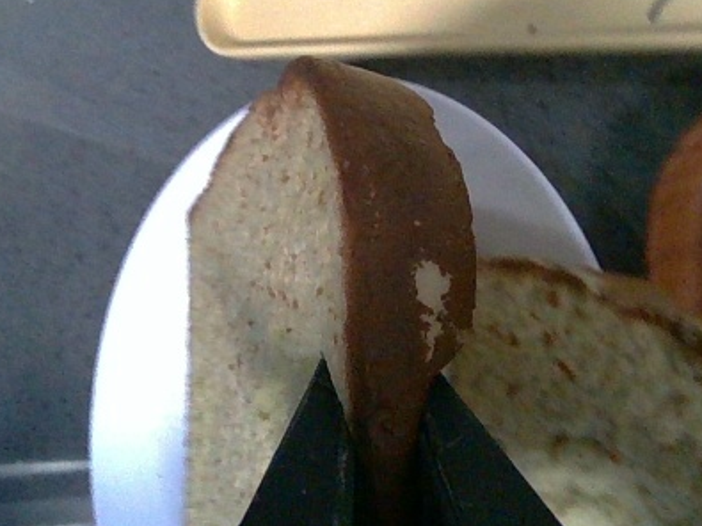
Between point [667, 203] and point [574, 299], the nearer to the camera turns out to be point [574, 299].
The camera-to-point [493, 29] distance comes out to 0.212 metres.
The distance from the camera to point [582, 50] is 0.190 metres.
